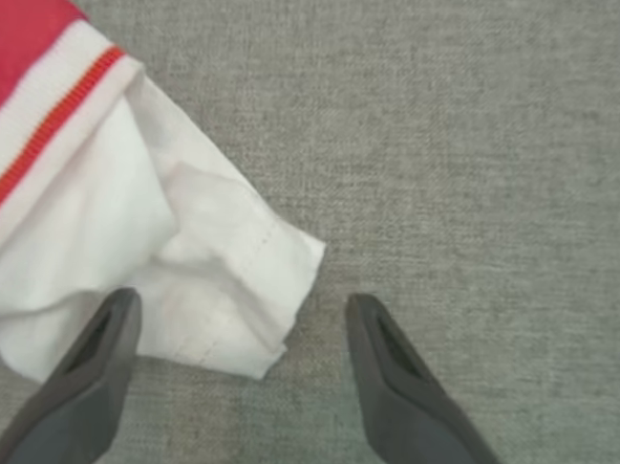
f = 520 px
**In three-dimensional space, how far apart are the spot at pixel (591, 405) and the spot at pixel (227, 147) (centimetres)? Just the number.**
9.3

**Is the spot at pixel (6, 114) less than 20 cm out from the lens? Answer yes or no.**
Yes

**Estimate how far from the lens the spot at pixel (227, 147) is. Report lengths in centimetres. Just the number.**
12.0

